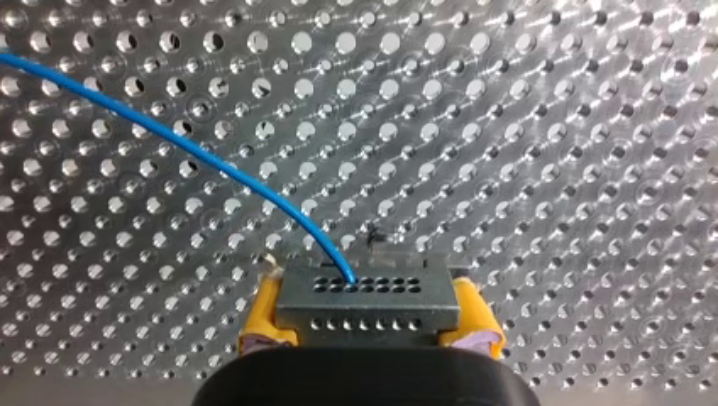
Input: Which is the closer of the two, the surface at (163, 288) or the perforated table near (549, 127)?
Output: the perforated table near (549, 127)
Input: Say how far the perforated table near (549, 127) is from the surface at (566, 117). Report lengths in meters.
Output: 0.009 meters
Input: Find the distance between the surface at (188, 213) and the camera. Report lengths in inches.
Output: 10.5 inches
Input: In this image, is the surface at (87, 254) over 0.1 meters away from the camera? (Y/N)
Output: Y
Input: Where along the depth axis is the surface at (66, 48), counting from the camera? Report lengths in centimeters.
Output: 23.6 centimeters
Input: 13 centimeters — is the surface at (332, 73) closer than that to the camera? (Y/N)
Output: N
